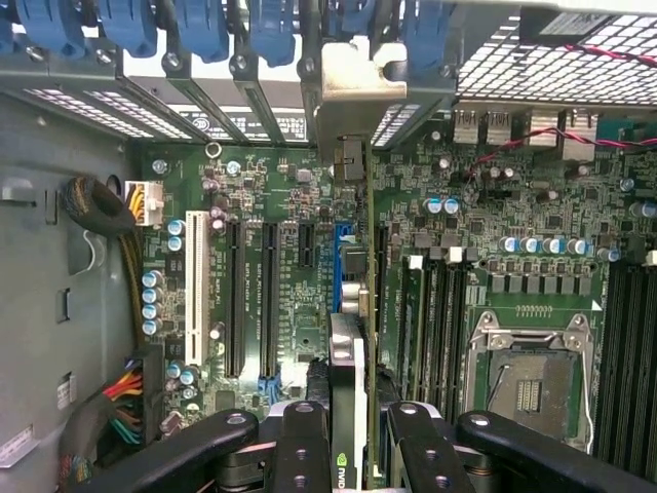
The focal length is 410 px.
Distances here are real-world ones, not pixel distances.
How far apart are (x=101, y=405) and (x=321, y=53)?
7.00 inches

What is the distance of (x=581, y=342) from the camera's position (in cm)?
23.7

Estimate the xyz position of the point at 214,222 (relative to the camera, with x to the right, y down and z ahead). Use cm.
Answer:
(-6.2, -1.6, 22.1)

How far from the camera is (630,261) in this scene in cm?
22.2

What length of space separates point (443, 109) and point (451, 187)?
0.05 metres

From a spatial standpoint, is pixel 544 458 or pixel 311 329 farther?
pixel 311 329

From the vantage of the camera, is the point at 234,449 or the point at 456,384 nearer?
the point at 234,449

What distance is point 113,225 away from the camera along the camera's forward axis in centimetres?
17.7

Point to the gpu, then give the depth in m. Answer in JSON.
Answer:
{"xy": [349, 350], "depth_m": 0.135}

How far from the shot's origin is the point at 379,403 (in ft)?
0.39

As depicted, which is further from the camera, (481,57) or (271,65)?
(481,57)

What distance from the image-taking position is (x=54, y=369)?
0.17 metres

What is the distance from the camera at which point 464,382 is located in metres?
0.24

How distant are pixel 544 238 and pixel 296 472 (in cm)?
21.5

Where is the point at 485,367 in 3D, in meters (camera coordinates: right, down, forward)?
(0.094, 0.069, 0.240)

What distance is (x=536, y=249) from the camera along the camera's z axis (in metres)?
0.23

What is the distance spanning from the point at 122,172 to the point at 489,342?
22.9 cm

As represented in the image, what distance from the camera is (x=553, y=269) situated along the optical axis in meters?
0.24
